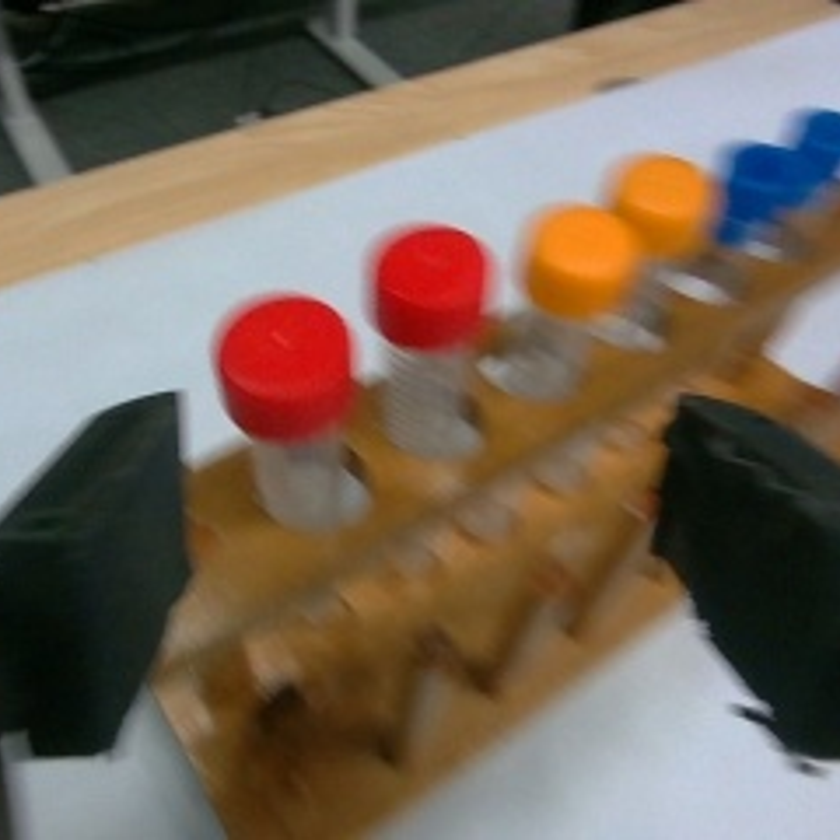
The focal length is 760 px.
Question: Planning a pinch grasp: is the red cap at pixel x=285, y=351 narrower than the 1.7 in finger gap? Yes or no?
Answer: yes

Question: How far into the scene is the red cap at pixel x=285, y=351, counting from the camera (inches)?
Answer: In this image, the depth of the red cap at pixel x=285, y=351 is roughly 4.5 in.

